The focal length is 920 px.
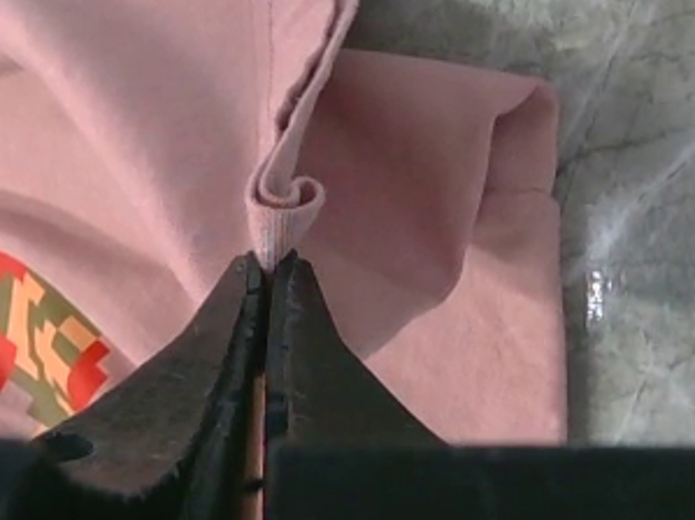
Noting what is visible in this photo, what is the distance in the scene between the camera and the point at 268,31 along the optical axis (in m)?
0.230

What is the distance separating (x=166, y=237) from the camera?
246 millimetres

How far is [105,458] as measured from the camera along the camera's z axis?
2.84 inches

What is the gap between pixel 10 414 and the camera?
34.9 centimetres

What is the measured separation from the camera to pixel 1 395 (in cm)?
34.9

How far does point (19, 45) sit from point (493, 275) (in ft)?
0.507

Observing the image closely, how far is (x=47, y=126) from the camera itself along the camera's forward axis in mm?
300

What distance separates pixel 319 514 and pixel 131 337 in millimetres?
265

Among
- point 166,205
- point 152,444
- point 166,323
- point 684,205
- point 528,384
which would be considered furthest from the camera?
point 166,323

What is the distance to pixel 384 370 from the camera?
242 millimetres

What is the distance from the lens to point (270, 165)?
15.8cm

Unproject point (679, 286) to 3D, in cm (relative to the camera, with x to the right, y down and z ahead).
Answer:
(7.2, 0.5, 20.2)

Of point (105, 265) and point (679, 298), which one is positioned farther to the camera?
point (105, 265)

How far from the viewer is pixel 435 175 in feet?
0.688

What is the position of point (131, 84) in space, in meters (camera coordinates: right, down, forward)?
(-0.059, -0.048, 0.245)

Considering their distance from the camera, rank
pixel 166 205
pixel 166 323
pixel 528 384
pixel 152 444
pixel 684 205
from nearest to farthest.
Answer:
pixel 152 444 → pixel 684 205 → pixel 528 384 → pixel 166 205 → pixel 166 323

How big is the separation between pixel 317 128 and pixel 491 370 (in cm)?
7.1

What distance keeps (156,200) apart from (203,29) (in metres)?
0.048

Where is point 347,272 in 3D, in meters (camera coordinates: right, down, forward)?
(0.000, 0.003, 0.205)

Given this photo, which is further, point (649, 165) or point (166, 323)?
point (166, 323)

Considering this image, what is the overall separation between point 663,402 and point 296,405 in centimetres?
14.6

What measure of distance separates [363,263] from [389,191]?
0.061ft

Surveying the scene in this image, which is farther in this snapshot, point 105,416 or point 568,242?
point 568,242
